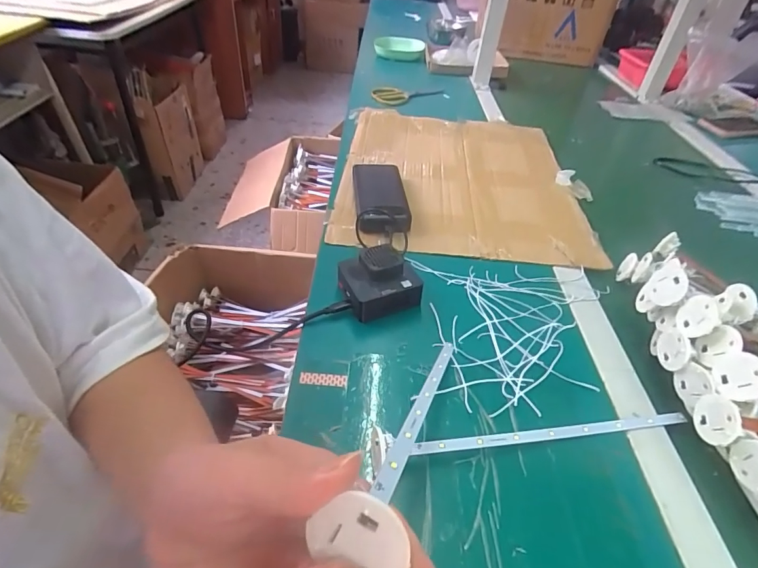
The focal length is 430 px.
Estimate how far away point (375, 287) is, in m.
0.447
